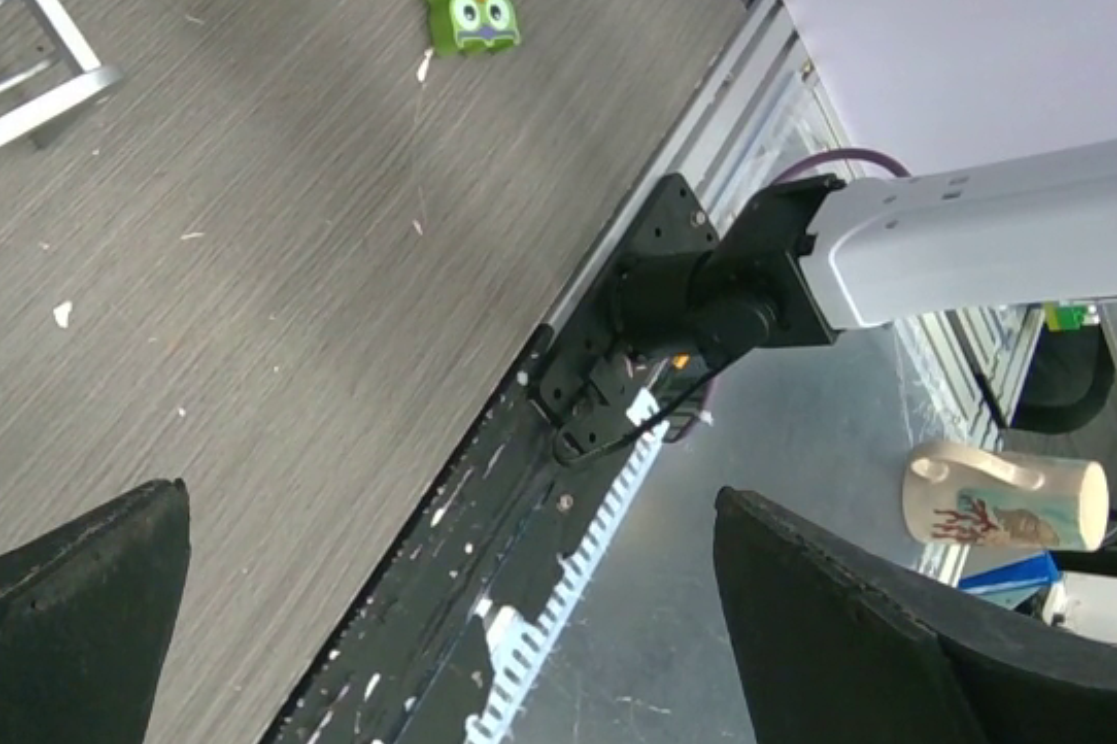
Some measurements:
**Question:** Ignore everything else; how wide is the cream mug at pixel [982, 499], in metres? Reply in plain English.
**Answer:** The physical width of the cream mug at pixel [982, 499] comes out to 0.080 m.

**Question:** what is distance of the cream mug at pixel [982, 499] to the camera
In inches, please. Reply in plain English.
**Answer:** In this image, the depth of the cream mug at pixel [982, 499] is roughly 30.2 in.

